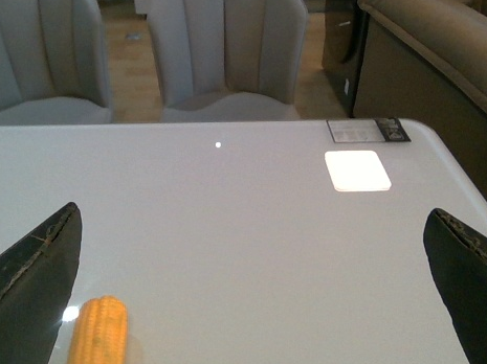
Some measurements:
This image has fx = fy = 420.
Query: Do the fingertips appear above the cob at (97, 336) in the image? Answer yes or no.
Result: yes
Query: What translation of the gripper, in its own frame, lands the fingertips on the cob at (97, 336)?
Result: 0.119 meters to the left; 0.289 meters down; 0.158 meters forward
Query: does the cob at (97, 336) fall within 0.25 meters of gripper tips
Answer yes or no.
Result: no
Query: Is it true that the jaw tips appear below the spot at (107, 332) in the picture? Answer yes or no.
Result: no
